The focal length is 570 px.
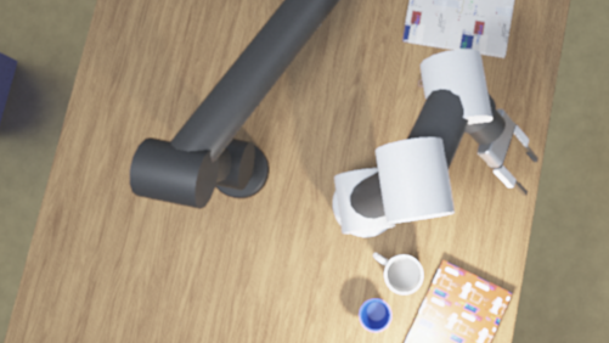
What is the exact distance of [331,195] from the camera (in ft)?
4.211

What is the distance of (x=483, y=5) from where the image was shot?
1270 mm

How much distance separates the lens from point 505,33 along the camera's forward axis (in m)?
1.255

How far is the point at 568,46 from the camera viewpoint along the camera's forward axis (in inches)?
82.80

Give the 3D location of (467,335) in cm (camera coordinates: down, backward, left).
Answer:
(34.7, -117.6, -34.8)

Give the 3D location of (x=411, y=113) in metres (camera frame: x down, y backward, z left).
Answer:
(-0.132, -1.278, -0.247)

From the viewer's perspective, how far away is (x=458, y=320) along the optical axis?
118.2 centimetres

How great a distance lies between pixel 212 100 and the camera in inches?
37.01

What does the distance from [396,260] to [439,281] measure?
0.338ft

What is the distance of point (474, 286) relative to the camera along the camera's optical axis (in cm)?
118.5

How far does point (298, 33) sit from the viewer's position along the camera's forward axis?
96.3cm

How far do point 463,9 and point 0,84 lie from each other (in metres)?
1.890

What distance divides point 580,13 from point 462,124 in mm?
1532

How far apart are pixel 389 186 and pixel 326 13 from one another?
33.2 cm
